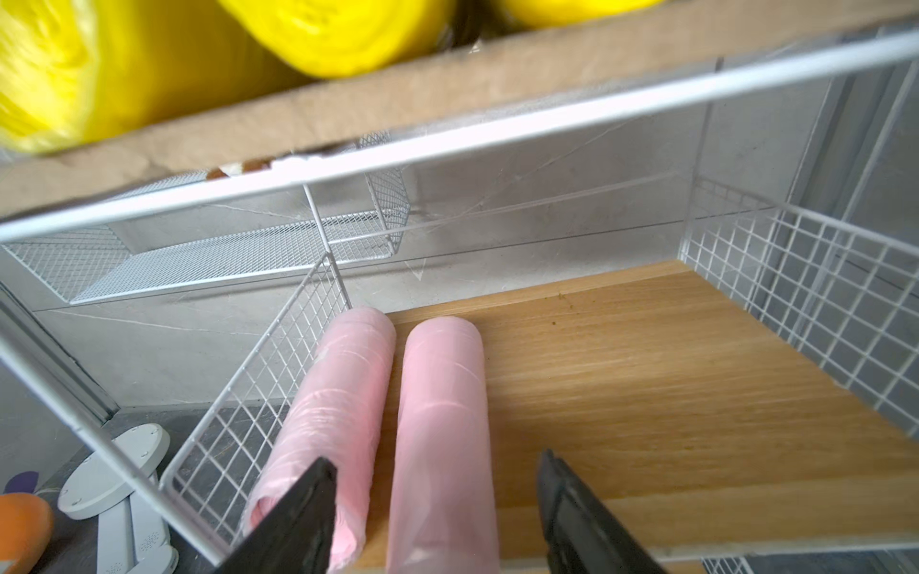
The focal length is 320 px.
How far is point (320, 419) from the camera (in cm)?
14.6
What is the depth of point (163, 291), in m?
0.509
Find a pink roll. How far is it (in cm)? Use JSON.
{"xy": [442, 505], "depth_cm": 11.0}
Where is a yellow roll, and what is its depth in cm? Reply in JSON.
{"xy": [106, 66], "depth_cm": 5.4}
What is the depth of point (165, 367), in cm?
60.1
